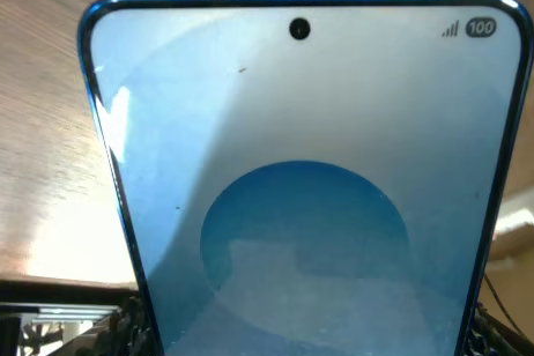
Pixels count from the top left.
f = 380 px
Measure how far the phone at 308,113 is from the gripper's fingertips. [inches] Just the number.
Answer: 2.2
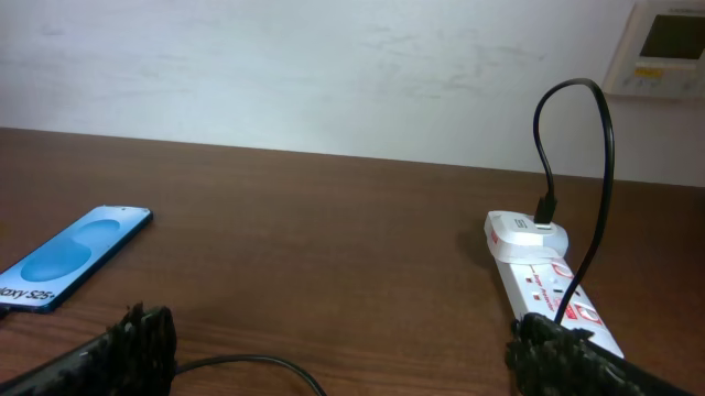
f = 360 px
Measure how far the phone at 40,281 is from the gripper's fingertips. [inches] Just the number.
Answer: 14.2
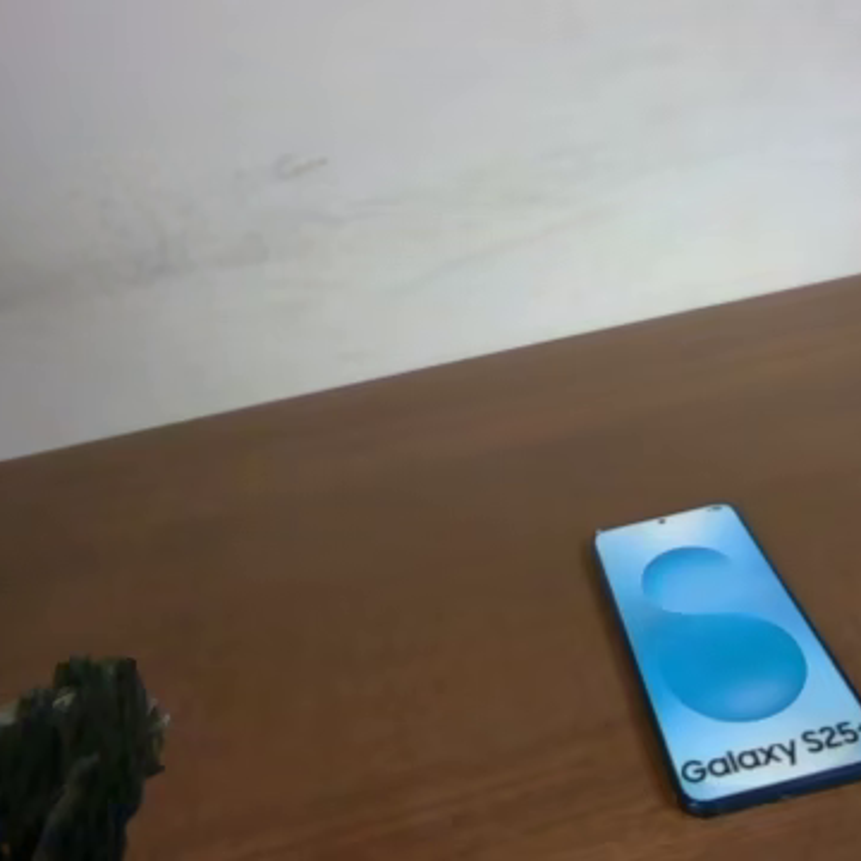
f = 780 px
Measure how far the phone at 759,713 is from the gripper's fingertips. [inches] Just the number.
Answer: 8.8
